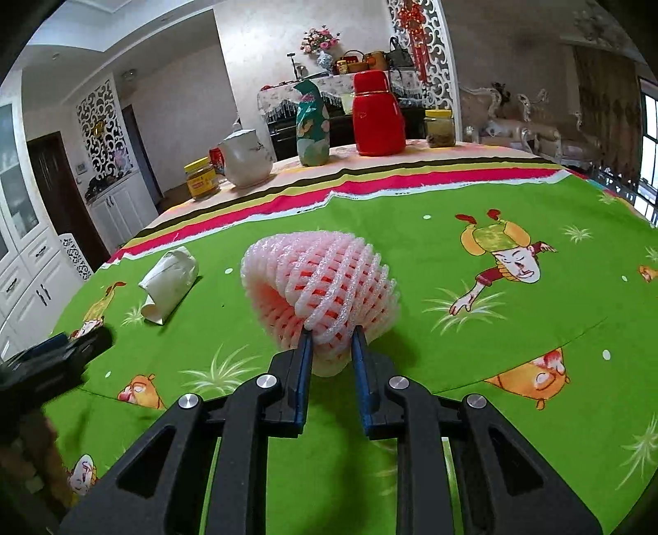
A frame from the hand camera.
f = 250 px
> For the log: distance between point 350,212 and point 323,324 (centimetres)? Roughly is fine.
26
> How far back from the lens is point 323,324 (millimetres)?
106
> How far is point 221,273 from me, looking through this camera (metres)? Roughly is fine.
0.30
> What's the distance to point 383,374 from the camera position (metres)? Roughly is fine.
0.08
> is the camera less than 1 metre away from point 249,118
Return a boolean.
false
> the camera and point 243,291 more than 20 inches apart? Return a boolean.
false
